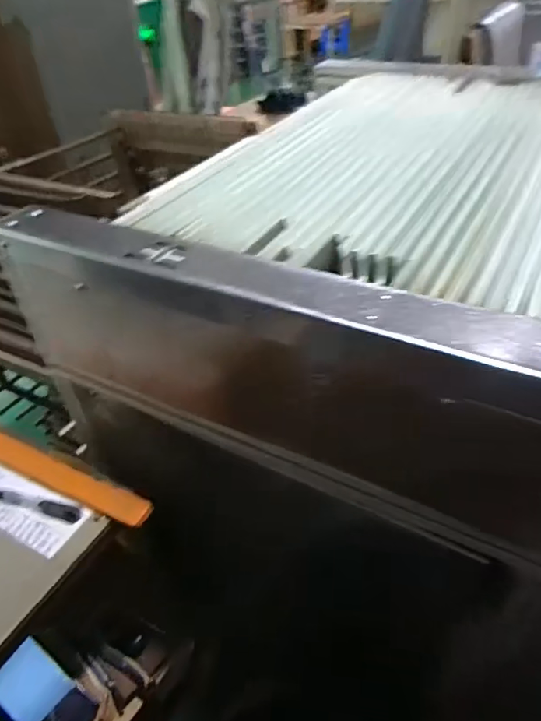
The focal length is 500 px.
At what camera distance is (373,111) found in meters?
0.792

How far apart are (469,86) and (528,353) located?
2.334ft

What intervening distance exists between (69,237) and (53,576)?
1.117 ft

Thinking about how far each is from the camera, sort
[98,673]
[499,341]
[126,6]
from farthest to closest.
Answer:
[126,6] > [98,673] > [499,341]

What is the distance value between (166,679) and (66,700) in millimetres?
178

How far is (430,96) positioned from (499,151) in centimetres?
26.3

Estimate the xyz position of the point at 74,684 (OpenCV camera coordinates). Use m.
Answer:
(-0.242, 0.399, 0.587)

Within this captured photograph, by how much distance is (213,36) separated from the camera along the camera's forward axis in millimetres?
1277

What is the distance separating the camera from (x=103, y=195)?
782 mm

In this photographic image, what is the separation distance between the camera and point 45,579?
1.589 ft

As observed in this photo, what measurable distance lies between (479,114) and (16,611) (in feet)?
2.793

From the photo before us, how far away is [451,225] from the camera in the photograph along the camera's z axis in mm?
485

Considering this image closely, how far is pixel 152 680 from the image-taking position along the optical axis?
598 mm

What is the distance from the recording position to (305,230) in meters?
0.493

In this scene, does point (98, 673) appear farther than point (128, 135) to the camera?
No

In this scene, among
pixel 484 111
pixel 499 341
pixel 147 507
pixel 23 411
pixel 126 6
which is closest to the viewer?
pixel 499 341

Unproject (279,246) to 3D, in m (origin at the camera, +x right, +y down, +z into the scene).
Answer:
(0.008, -0.103, 0.471)

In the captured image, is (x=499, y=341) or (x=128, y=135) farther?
(x=128, y=135)

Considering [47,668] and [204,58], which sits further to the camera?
[204,58]

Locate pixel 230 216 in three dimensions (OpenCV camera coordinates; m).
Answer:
(-0.042, -0.146, 0.524)

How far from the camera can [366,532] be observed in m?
0.901

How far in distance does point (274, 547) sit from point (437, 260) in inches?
24.51

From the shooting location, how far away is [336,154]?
658 millimetres
